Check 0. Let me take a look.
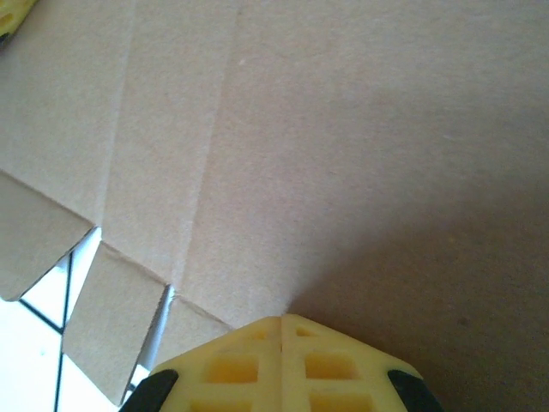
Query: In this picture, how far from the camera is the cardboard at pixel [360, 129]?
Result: Roughly 8.6 cm.
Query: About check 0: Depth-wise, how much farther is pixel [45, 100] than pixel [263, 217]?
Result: Pixel [45, 100] is 6.6 cm farther back.
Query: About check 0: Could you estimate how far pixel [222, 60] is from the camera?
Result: Approximately 10.9 cm.
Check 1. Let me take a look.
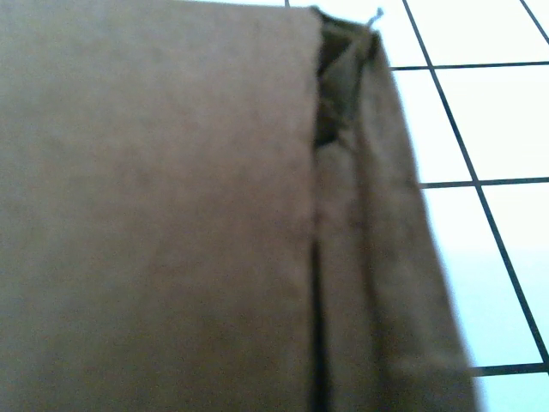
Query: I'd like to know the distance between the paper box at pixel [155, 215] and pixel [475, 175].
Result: Around 19.2 cm, point to point.
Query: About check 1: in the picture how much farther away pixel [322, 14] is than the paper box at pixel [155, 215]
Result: It's 7.6 cm deeper.
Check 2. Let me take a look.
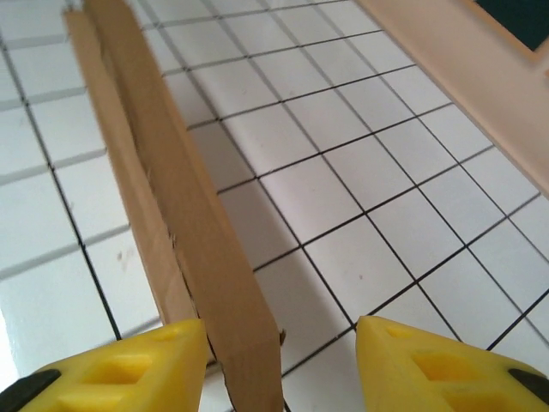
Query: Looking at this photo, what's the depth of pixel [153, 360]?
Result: 6.8 cm from the camera.
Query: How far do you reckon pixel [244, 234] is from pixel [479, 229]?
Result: It's about 31.8 cm.
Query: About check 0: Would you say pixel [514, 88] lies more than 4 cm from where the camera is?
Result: Yes.
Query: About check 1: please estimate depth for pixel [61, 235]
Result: Somewhere near 18.6 cm.
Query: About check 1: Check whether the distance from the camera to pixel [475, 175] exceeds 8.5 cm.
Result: Yes.
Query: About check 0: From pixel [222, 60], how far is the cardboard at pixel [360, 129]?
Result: The distance is about 5.3 cm.
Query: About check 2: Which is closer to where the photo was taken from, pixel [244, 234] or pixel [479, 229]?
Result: Pixel [244, 234] is the nearer one.
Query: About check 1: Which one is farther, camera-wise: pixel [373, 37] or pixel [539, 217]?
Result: The farther one is pixel [373, 37].
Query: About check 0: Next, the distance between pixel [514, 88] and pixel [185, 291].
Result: approx 11.0 cm
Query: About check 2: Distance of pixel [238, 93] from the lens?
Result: Depth: 47.5 cm.
